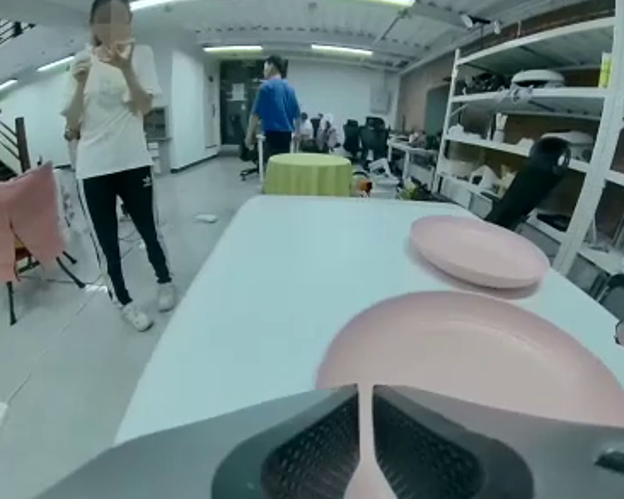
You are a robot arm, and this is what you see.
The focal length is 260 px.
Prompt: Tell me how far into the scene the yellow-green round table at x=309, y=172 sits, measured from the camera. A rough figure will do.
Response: 1.7 m

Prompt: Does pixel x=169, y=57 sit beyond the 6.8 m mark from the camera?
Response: No

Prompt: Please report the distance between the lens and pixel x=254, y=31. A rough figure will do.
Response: 4.6 m

